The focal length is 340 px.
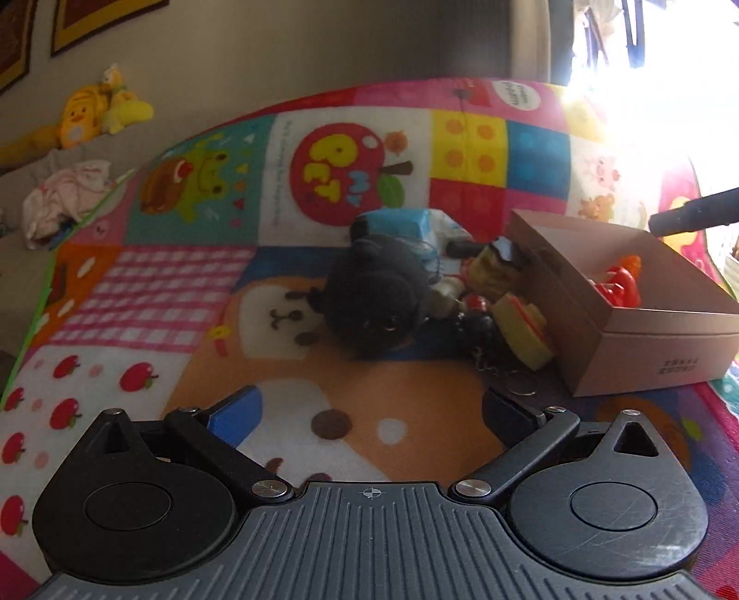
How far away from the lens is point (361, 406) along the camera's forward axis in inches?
7.60

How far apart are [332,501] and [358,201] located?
0.370m

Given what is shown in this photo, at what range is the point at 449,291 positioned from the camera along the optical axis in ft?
0.850

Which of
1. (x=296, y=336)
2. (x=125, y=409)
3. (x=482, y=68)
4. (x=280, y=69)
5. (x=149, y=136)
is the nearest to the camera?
(x=125, y=409)

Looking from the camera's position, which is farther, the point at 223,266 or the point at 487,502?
the point at 223,266

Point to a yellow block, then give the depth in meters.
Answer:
(524, 333), 0.202 meters

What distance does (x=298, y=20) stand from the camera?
34.38 inches

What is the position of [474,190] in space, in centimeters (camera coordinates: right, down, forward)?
(12.7, -14.1, 39.2)

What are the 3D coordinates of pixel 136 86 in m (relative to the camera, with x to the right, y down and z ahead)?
(-0.896, -0.840, 0.890)

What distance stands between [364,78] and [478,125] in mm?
858

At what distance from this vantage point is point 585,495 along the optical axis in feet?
0.163

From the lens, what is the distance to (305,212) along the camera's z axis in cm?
38.7

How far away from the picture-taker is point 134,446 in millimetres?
65

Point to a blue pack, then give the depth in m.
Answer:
(402, 222), 0.274 m

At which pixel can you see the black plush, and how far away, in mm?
(374, 300), 200 mm

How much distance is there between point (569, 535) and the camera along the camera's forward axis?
1.61 inches

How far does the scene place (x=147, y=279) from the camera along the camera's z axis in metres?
0.327

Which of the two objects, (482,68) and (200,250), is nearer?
(200,250)

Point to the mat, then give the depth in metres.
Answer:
(162, 286), 0.311 metres

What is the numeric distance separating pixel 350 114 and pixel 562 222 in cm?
28.2

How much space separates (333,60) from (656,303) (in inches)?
46.06
